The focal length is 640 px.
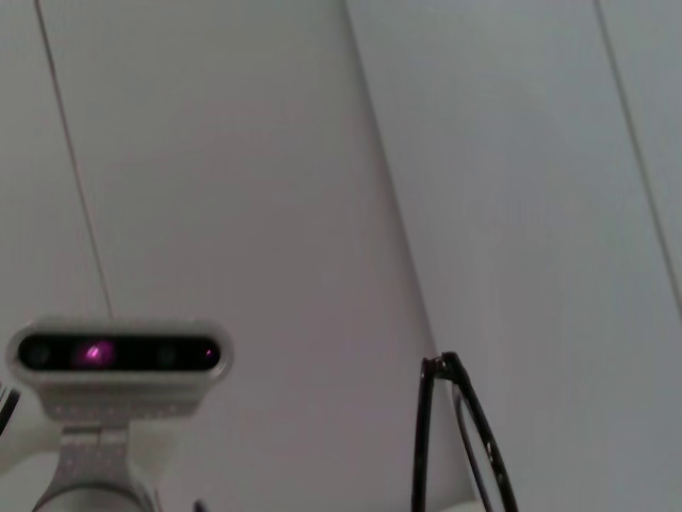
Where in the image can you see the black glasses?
(485, 432)

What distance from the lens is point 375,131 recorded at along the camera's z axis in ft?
2.704

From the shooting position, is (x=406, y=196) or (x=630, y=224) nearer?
(x=630, y=224)

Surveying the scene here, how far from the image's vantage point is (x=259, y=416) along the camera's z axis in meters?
0.744

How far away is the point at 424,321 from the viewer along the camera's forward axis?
2.714 feet

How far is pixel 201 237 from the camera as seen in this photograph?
2.420ft

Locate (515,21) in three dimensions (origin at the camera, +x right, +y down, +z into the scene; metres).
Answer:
(0.177, -0.251, 0.691)

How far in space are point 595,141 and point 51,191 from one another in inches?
22.05

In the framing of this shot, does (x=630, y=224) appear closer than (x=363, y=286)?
Yes

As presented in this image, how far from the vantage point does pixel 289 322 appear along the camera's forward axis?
76.3cm

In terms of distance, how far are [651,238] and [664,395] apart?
0.478 ft

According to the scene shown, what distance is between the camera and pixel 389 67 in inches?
31.66

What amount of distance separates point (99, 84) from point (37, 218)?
0.160 metres

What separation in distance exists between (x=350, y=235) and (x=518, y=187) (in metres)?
0.213

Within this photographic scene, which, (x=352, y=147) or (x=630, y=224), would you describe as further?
(x=352, y=147)

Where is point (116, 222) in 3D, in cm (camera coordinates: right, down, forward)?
(-25.3, -3.9, 70.8)

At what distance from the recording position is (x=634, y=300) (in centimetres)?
61.9

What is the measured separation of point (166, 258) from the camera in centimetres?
72.3
